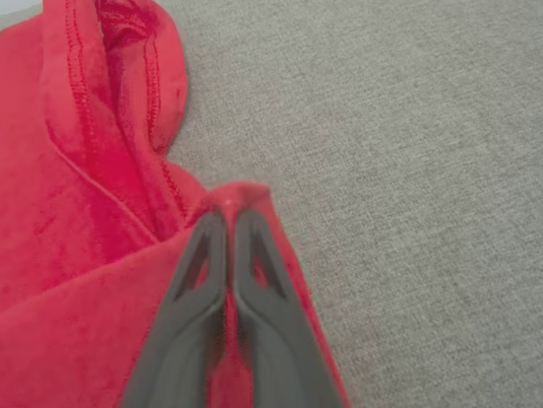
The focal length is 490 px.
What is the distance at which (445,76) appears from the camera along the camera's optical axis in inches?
7.87

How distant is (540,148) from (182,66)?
142 millimetres

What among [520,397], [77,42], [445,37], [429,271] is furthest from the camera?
[445,37]

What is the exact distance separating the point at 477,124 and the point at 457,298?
73mm

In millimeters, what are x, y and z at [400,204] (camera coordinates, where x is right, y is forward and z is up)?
(42, 160, 0)

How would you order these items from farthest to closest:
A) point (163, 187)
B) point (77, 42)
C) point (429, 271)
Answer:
point (77, 42) → point (163, 187) → point (429, 271)

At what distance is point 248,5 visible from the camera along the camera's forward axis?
0.262 meters

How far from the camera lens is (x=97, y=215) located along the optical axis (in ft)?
0.545

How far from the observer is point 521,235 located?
150mm

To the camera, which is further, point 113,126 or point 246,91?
point 246,91

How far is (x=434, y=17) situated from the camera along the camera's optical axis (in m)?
0.230

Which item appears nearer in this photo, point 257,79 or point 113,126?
point 113,126

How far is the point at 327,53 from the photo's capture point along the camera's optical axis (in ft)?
0.720

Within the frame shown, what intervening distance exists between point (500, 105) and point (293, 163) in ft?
0.267

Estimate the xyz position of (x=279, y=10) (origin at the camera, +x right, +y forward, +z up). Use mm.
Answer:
(4, 252, 100)

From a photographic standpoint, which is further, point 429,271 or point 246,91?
point 246,91

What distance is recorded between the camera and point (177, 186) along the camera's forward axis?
16.5cm

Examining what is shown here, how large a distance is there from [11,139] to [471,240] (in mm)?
186

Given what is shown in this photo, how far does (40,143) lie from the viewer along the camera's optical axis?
198 millimetres

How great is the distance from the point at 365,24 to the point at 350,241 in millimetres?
128

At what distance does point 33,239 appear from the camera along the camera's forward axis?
0.542ft

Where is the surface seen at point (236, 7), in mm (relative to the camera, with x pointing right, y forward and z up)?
(-19, 262, 106)
